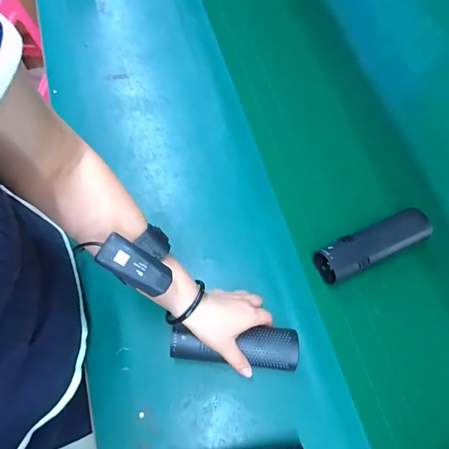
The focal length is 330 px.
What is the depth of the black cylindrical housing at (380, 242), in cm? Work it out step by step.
Endpoints: (317, 271), (427, 216)
Actual span ≈ 18.3 cm
Span in pixels = √((427 − 317)² + (271 − 216)²) = 123 px
Depth = focal length × actual span ÷ span in pixels = 330 × 18.3 ÷ 123 = 49.1 cm
